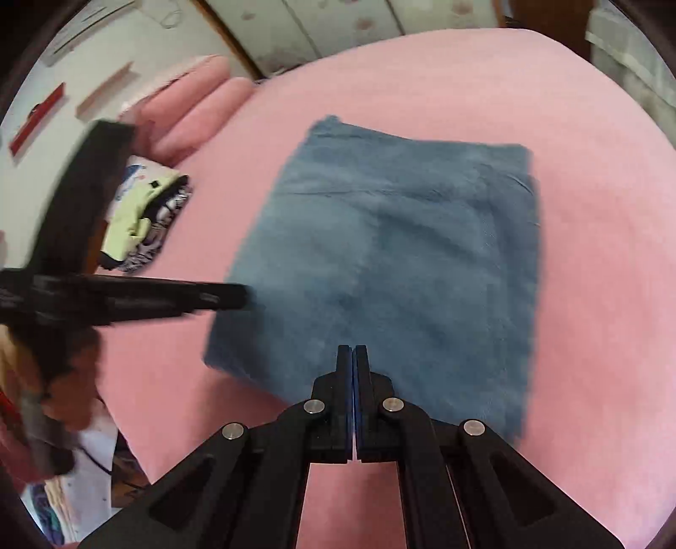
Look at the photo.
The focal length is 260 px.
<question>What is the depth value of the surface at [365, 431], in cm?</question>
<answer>7.1 cm.</answer>
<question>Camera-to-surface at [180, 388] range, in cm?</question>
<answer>26.6 cm.</answer>
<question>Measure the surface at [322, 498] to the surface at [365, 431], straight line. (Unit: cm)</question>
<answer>14.7 cm.</answer>
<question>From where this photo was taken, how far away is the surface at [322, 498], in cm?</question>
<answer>15.2 cm.</answer>
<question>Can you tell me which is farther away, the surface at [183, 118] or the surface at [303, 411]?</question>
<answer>The surface at [183, 118].</answer>
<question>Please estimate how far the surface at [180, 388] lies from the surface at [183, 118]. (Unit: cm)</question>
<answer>138.9 cm.</answer>
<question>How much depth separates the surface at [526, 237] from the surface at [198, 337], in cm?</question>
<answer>11.3 cm.</answer>
